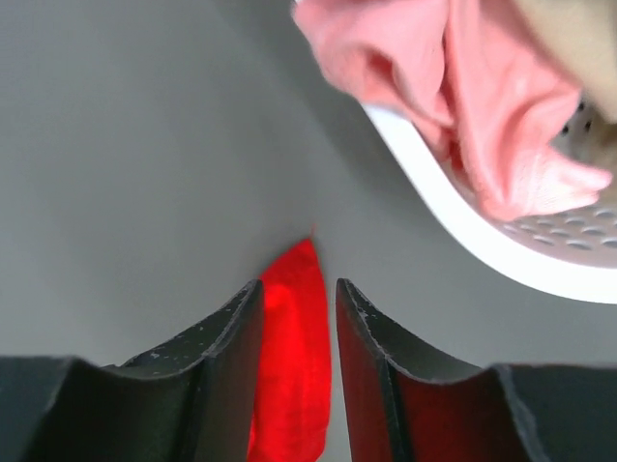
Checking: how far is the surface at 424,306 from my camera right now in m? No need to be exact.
0.21
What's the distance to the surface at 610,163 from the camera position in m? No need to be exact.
0.16
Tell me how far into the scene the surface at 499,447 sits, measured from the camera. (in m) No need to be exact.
0.03
